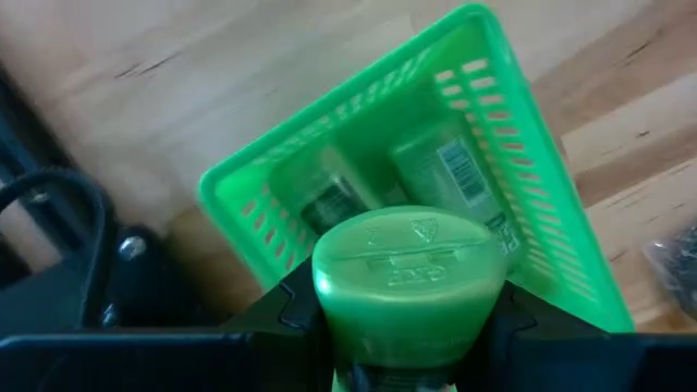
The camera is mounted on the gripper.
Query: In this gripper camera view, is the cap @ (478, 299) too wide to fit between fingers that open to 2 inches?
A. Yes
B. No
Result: B
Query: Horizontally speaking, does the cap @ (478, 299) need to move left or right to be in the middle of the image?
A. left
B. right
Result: A
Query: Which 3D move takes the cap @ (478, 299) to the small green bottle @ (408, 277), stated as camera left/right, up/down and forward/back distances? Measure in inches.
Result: 0.5 inches left, 0.1 inches up, 0.1 inches forward
